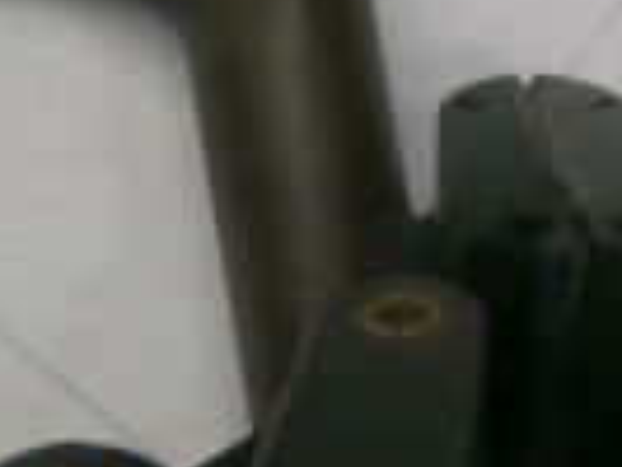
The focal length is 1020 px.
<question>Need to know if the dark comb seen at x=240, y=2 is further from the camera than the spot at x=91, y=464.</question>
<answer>yes</answer>
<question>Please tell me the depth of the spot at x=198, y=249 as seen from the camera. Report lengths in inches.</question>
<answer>4.3 inches</answer>
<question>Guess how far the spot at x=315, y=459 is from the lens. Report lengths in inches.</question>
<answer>2.5 inches</answer>
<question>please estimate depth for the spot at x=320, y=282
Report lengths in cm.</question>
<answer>9.4 centimeters</answer>
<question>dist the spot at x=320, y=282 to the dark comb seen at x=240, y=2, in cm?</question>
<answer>2.8 centimeters</answer>
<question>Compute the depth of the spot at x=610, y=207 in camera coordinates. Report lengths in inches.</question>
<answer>3.2 inches</answer>
